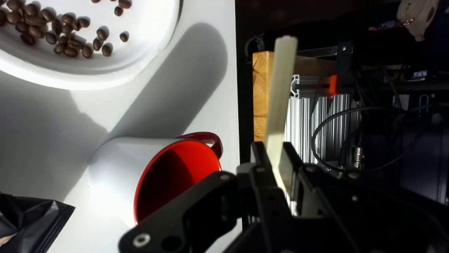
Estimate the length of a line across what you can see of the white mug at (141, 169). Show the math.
True span ≈ 10.8 cm
Edges: (103, 194), (199, 132)
Apparent span = √((199 - 103)² + (194 - 132)²) = 114 px
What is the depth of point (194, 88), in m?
0.347
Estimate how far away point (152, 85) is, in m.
0.300
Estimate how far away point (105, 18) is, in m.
0.256
